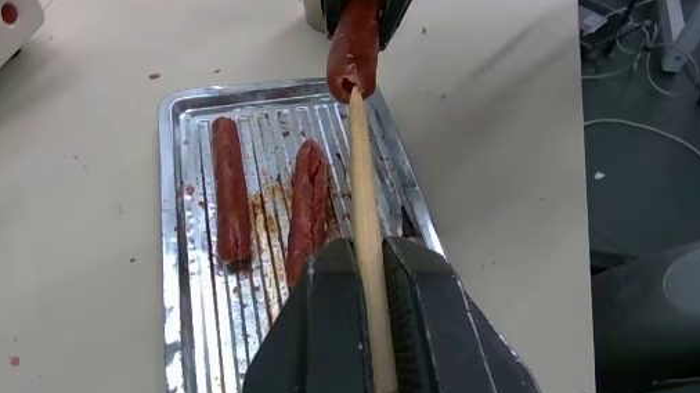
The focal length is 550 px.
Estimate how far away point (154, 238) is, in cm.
29.7
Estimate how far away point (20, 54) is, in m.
0.404
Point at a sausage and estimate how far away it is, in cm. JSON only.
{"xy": [352, 61], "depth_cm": 15.8}
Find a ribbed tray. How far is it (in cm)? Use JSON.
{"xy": [220, 310], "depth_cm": 26.5}
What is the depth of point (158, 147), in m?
0.336
